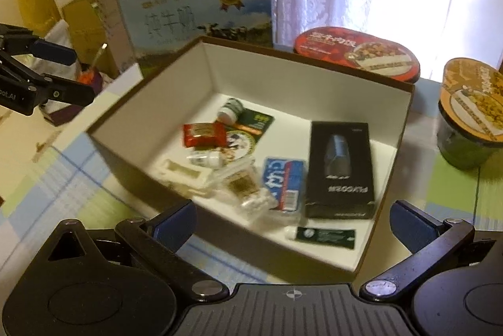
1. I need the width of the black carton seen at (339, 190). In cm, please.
7.5 centimeters
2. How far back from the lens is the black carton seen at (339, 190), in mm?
318 millimeters
